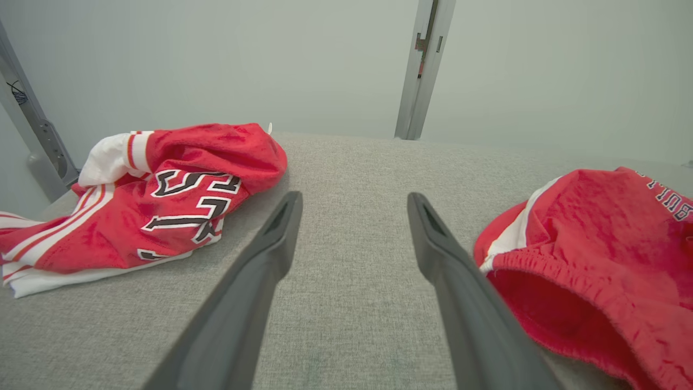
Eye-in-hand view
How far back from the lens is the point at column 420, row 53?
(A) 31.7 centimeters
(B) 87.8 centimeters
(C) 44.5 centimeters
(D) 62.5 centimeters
D
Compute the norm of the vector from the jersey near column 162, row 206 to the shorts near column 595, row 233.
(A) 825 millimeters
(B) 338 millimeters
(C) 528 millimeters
B
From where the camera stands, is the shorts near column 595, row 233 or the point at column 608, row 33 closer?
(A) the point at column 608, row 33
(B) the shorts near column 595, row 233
B
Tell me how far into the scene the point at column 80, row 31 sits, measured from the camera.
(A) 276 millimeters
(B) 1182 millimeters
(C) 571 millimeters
C
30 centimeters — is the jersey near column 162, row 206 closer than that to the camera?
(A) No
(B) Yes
B
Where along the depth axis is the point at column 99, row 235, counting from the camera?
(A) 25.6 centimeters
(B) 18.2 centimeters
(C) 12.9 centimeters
B
